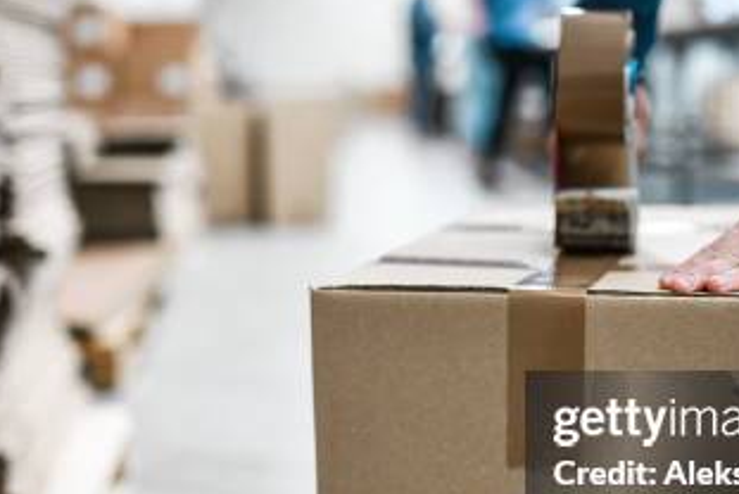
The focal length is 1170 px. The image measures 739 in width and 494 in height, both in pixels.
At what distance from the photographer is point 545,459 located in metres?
0.92

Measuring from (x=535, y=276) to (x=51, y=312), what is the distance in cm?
155

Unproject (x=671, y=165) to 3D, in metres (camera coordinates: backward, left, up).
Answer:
(-5.98, -1.55, 0.42)

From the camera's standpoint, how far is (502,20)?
699 centimetres

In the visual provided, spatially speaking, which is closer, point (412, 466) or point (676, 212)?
point (412, 466)

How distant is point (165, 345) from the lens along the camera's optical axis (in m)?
3.55

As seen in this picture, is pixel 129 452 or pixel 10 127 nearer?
pixel 10 127

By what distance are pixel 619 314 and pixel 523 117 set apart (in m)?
8.71

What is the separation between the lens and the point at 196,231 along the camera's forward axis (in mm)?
5515

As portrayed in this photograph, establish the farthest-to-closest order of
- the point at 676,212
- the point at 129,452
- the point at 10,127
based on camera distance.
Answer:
the point at 129,452 > the point at 10,127 > the point at 676,212

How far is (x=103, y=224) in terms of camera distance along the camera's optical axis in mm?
3963

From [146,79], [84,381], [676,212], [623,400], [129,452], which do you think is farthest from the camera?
[146,79]

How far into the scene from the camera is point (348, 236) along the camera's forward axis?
18.2ft

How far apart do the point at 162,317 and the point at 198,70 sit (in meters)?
1.97

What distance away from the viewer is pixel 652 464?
914 millimetres

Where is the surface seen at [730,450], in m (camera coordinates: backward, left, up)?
(-0.90, -0.28, -0.16)

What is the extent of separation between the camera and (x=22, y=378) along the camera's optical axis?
6.56ft

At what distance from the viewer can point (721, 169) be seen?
6117 millimetres

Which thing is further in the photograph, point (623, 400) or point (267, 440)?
point (267, 440)

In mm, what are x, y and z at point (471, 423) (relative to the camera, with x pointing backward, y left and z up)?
(-930, -82, -142)

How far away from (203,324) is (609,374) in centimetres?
302

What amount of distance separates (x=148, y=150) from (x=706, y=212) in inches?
138

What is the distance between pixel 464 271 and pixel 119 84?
4212mm
